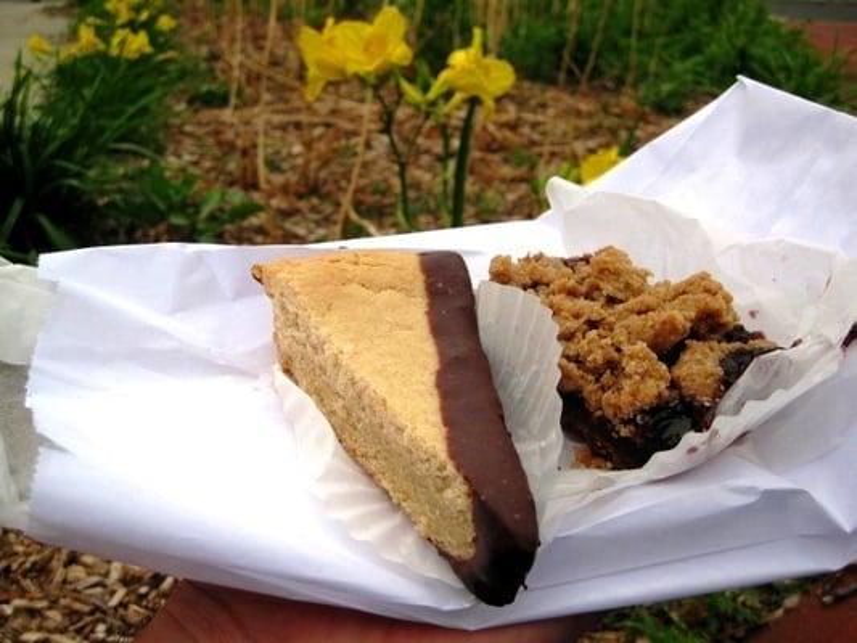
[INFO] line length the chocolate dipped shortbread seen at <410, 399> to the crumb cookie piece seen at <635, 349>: 0.061 m
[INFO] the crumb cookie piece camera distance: 0.440 m
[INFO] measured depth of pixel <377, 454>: 0.435 m
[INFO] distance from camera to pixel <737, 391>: 0.434 m
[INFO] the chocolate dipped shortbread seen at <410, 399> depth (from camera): 0.421 m
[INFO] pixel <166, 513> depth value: 0.406 m
